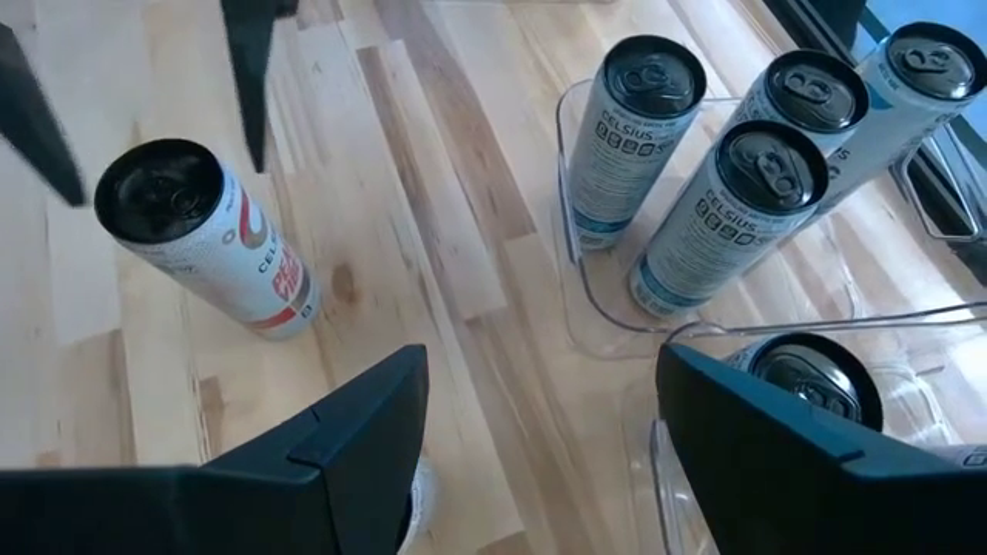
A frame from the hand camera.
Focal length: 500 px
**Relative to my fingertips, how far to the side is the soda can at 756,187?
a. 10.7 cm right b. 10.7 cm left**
a

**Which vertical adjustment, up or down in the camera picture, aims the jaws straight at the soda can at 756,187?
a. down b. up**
b

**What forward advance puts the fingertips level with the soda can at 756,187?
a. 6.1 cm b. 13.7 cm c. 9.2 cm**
b

